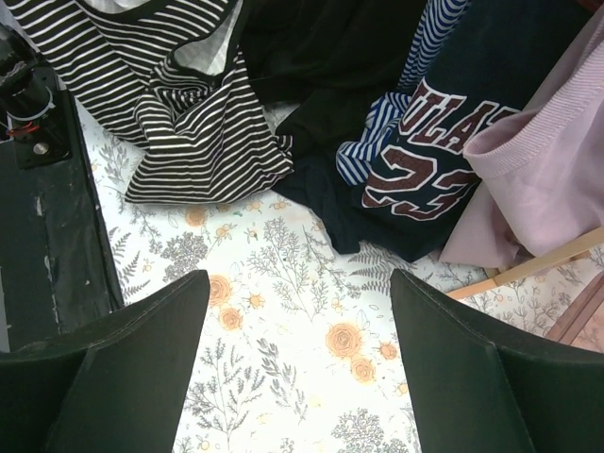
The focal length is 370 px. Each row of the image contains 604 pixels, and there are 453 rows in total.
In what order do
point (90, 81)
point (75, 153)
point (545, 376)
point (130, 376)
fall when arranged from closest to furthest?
point (545, 376) < point (130, 376) < point (90, 81) < point (75, 153)

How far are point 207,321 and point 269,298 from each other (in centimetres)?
8.1

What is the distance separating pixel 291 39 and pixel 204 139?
18.4 centimetres

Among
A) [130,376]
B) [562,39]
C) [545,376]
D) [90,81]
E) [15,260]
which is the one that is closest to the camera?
[545,376]

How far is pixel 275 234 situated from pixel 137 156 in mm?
232

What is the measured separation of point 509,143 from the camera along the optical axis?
0.732 ft

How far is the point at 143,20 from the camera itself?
0.351 metres

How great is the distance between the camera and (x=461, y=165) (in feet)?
1.096

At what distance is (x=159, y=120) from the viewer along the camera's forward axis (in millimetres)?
395

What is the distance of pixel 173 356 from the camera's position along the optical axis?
10.8cm

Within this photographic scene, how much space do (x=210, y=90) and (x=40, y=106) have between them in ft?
0.957

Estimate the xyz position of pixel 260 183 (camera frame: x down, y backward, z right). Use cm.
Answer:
(-6.2, -48.5, -5.5)

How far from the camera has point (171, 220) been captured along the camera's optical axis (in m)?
0.498

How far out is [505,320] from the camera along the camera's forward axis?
1.556ft

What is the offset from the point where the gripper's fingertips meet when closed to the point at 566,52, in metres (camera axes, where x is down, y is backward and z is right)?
(-0.127, -0.072, 0.161)

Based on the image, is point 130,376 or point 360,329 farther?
point 360,329

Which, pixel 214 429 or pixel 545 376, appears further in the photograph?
pixel 214 429

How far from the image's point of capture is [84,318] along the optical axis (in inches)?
17.59

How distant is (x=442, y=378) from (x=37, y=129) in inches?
24.83

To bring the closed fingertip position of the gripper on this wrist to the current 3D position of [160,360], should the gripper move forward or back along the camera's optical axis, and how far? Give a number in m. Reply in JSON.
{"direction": "back", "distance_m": 0.050}

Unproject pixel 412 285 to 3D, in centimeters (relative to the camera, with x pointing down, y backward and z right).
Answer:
(1.8, -12.0, 3.6)

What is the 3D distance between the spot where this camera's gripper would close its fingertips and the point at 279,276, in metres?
0.333

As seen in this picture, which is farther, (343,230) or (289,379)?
(343,230)

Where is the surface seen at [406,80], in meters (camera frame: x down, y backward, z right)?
(-0.187, -0.460, 0.130)

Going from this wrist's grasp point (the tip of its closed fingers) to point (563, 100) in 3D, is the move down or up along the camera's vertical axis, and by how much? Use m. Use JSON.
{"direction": "up", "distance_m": 0.091}

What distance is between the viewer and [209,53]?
15.14 inches

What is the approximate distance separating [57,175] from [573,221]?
61.6cm
